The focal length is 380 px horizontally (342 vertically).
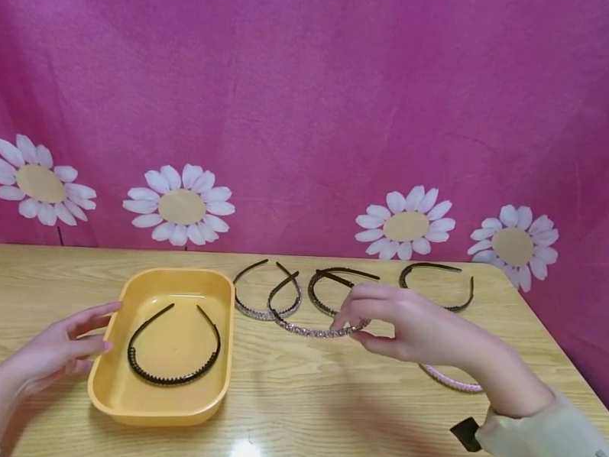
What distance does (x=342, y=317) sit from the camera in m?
0.39

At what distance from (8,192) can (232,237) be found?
0.38m

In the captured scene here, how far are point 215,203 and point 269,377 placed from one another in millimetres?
315

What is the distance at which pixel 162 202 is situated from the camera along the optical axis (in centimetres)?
62.3

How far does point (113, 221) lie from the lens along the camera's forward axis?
2.049 feet

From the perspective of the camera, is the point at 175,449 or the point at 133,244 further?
the point at 133,244

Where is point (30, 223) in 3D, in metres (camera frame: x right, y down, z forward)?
(-0.482, -0.010, 0.626)

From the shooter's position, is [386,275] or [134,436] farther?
[386,275]

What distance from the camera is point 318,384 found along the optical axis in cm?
52.6

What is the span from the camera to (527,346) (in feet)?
2.09

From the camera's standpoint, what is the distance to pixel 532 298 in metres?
0.71

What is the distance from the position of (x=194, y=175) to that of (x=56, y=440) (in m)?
0.43

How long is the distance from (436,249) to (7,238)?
796 millimetres

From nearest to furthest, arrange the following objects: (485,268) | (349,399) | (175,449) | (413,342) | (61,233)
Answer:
1. (413,342)
2. (175,449)
3. (349,399)
4. (61,233)
5. (485,268)

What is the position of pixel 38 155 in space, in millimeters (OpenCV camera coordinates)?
(-400, -123, 535)

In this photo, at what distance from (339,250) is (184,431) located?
427mm

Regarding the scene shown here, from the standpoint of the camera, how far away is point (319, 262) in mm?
726

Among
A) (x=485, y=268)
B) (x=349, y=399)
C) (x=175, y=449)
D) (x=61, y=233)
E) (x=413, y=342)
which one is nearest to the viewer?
(x=413, y=342)

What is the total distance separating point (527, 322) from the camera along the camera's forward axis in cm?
68.3

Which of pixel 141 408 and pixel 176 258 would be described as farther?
pixel 176 258

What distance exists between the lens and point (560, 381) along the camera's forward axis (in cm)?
58.9

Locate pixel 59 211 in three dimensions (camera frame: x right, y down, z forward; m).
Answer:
(-0.420, -0.031, 0.615)

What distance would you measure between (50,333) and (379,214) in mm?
528
